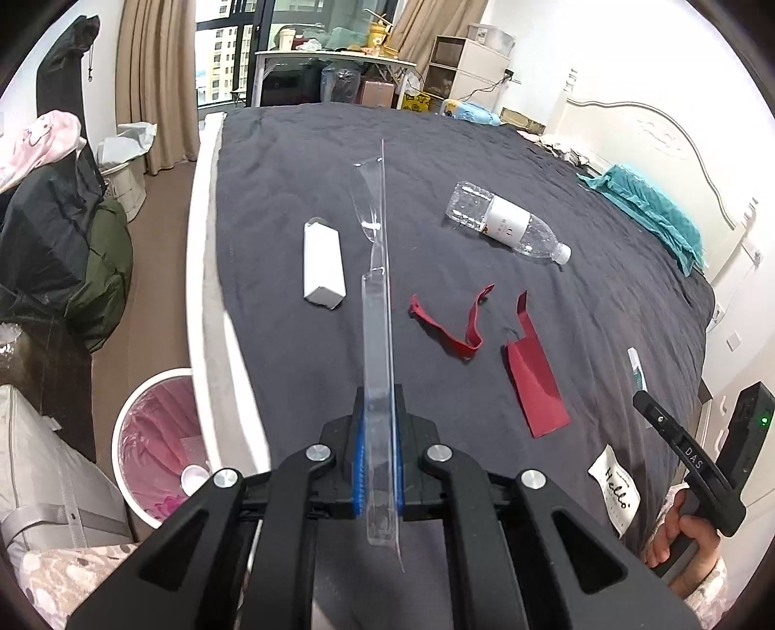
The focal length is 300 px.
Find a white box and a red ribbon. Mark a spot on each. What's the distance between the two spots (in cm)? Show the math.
White box: at (324, 264), depth ≈ 28.6 cm
Red ribbon: at (465, 349), depth ≈ 25.9 cm
Difference in the image plane ≈ 15.5 cm
Depth difference = 28.6 − 25.9 = 2.7 cm
Distance = √(difference in the image plane² + depth difference²) = √(15.5² + 2.7²) = 15.7 cm
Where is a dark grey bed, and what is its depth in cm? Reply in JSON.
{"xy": [300, 145], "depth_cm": 53.6}
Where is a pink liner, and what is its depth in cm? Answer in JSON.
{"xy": [159, 447], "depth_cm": 39.5}
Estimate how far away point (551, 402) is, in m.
0.248
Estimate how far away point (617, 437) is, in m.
0.236
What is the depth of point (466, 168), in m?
0.649
